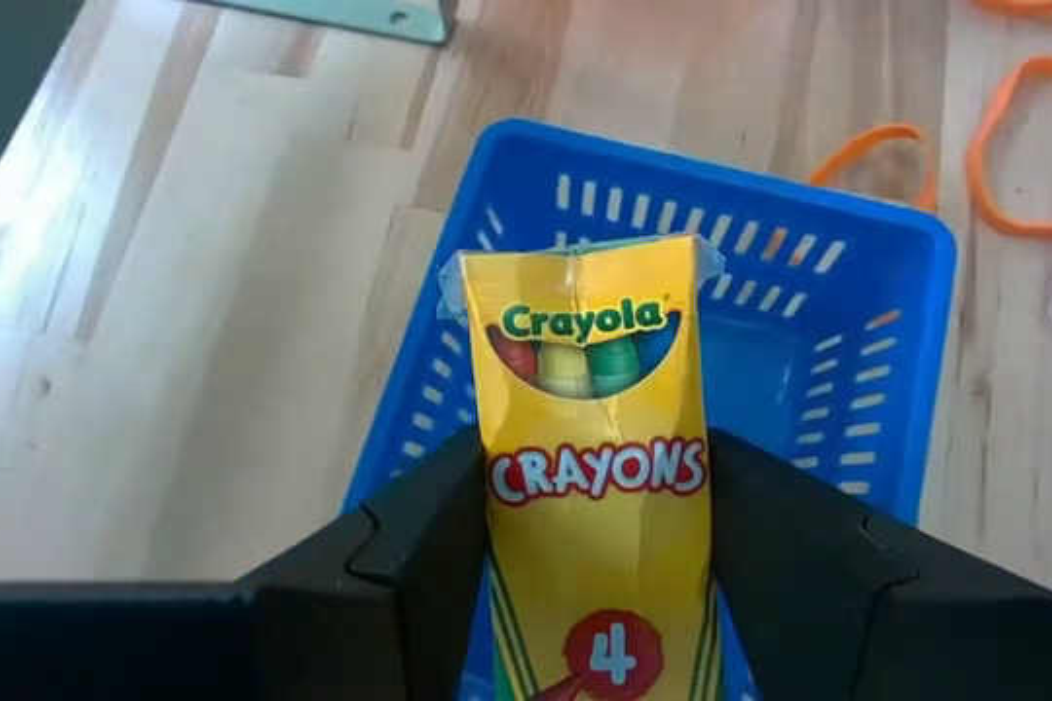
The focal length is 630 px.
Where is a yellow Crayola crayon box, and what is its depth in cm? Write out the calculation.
Pixel: (583, 322)
Edges: (488, 484), (707, 466)
Apparent size = √((707 - 488)² + (484 - 466)²) = 220 px
Physical size ≈ 3.2 cm
Distance = focal length × physical size / apparent size = 630 × 3.2 / 220 = 9.2 cm
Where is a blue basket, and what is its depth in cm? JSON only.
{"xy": [826, 302], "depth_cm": 17.2}
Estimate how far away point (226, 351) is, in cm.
20.7
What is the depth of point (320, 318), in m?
0.21
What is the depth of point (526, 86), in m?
0.23
